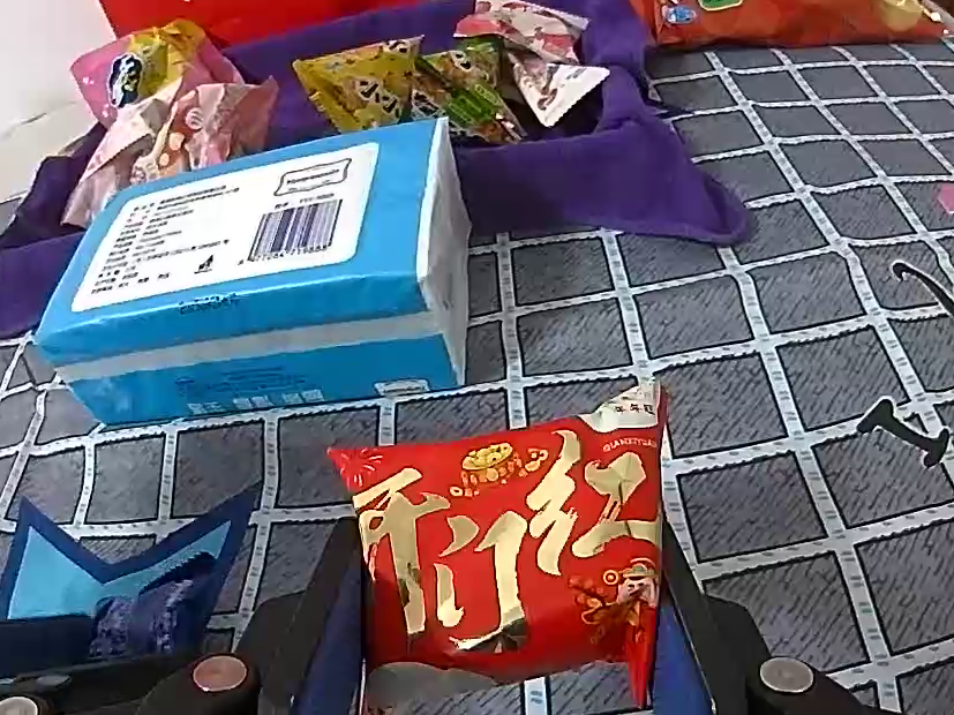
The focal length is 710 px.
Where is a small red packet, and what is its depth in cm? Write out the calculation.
Location: (511, 554)
Opposite edges: (370, 580), (660, 540)
Size in pixels = sqrt((660 - 370)**2 + (580 - 540)**2) = 293 px
Actual size ~ 4.4 cm
Depth = focal length * actual size / size in pixels = 710 * 4.4 / 293 = 10.7 cm
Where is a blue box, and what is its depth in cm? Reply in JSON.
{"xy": [300, 273], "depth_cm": 20.7}
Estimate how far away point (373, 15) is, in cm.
41.7
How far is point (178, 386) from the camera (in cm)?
23.9
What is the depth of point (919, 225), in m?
0.250
